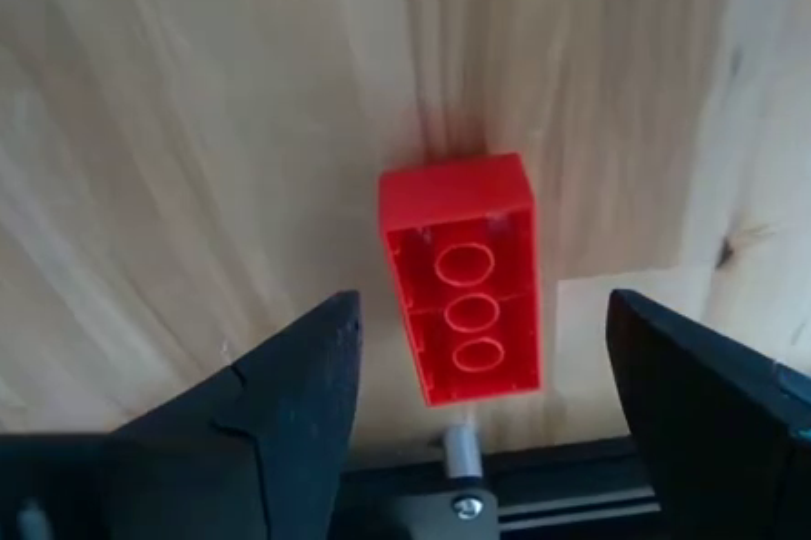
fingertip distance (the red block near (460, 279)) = 0.8 in.
